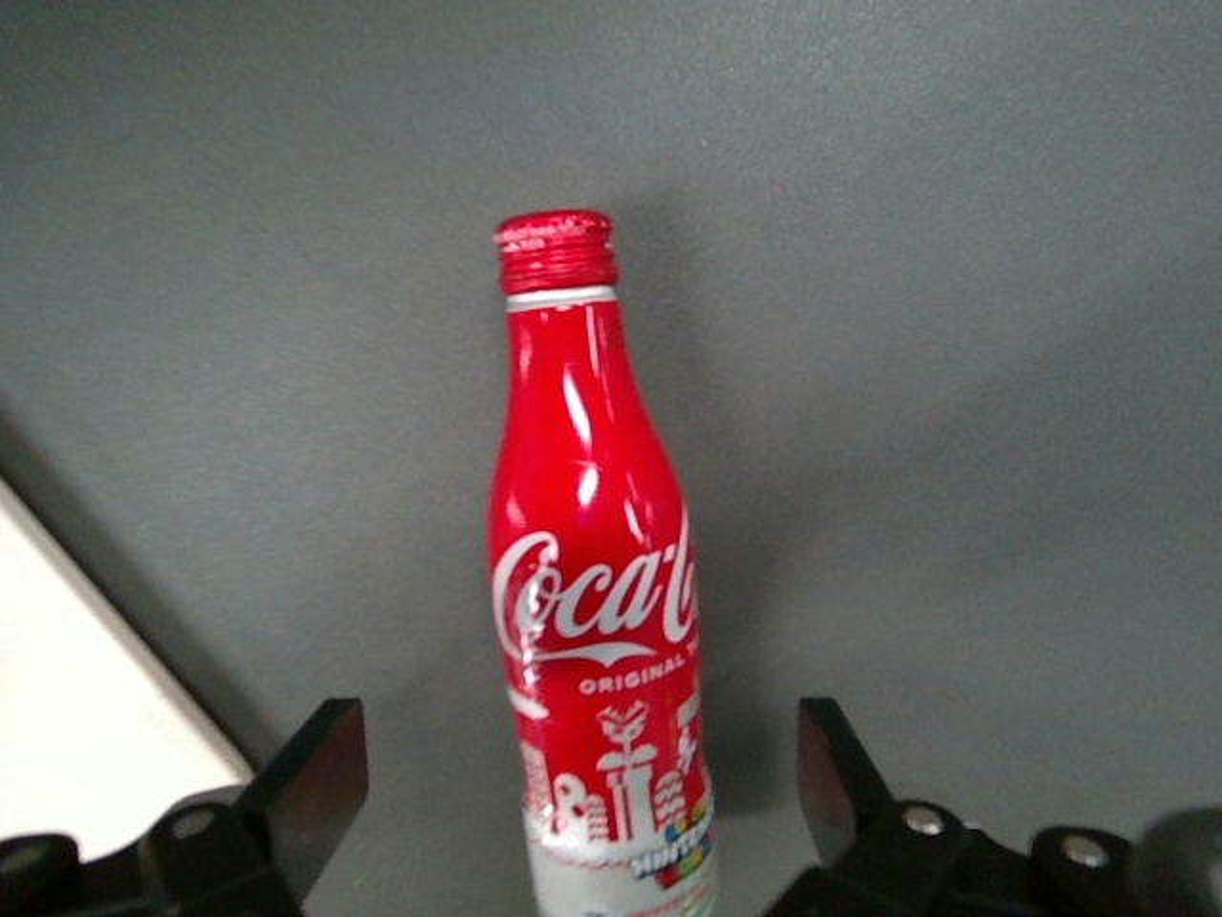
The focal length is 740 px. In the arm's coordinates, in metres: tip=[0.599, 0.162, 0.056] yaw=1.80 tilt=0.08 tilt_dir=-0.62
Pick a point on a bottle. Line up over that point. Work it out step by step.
Bottle: pixel (589, 575)
Going straight down, the gripper lands at: (581, 681)
Gap right in the picture: about 0.002 m
Gap up in the picture: about 0.025 m
Picture right, in the arm's axes = (cos(yaw), sin(yaw)) = (cos(1.80), sin(1.80)) = (-0.227, 0.974)
Picture up, in the arm's axes = (-sin(yaw), cos(yaw)) = (-0.974, -0.227)
Move = gap right * picture right + gap up * picture up = 0.002 * (-0.227, 0.974) + 0.025 * (-0.974, -0.227) = (-0.025, -0.004) m
Goal = tip + move = (0.599, 0.162) + (-0.025, -0.004) = (0.574, 0.158) m
Distance to move = sqrt((-0.025)^2 + (-0.004)^2) = 0.025 m
Lined up to begin with (within 0.02 m)? 0.025 >= 0.02, so no
